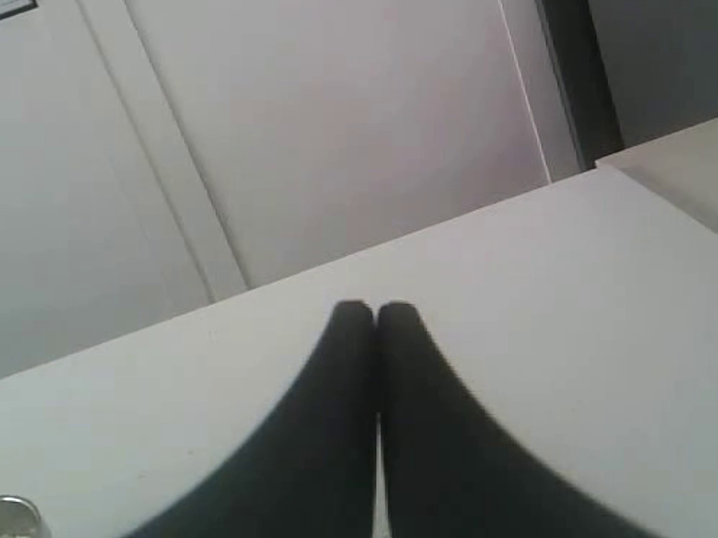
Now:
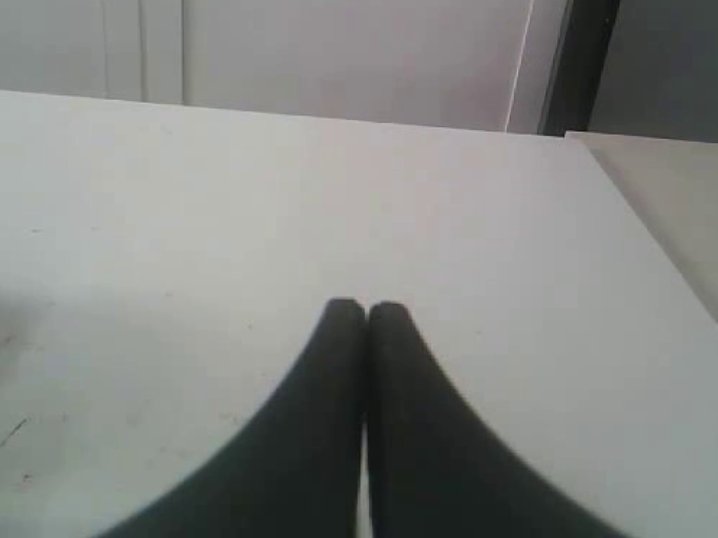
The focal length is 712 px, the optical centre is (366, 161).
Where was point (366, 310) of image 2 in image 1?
on the gripper
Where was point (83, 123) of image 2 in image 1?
[160, 346]
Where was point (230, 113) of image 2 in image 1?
[286, 278]
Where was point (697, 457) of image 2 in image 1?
out of view
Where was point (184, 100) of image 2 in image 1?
[245, 282]
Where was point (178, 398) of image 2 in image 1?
out of view
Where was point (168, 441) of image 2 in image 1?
out of view
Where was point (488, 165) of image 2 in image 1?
[538, 225]
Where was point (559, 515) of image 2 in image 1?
on the gripper
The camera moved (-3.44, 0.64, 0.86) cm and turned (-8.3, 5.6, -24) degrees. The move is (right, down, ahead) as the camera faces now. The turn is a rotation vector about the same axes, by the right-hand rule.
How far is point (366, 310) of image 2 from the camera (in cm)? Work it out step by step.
In image 1: it moves with the camera, so can't triangulate
Depth ≈ 10.7 cm
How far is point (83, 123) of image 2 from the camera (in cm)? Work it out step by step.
In image 1: (160, 346)
Lens distortion: small
With the camera's turn undone = (160, 346) rotated by (8.3, -5.6, 24) degrees = (50, 132)
Shift in x = 50 - 83 = -33 px
Pixels from centre = 50 - 366 = -316 px
Depth = (focal length × move right - pixels from centre × move ahead) / shift = (712 × (-3.44) - (-316) × 0.86) / (-33) = (-2449.28 - (-271.76)) / (-33) = -2177.52 / (-33) = 66.0 cm
